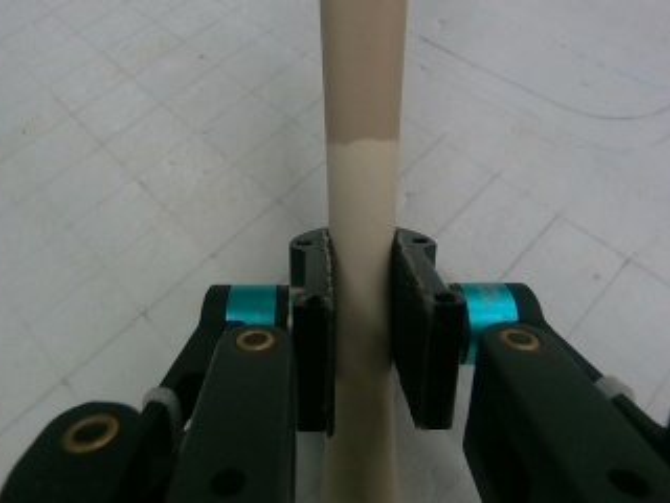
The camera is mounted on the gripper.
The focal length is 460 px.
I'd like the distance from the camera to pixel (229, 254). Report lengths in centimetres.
12.1 centimetres or so.

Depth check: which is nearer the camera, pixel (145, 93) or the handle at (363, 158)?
The handle at (363, 158) is nearer.

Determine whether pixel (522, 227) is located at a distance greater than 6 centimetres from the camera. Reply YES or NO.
YES

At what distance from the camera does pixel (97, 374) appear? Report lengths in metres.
Pixel (97, 374) sits about 0.107 metres away.

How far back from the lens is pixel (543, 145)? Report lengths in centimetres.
It's 13.5 centimetres away.

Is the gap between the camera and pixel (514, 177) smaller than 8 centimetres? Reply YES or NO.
NO

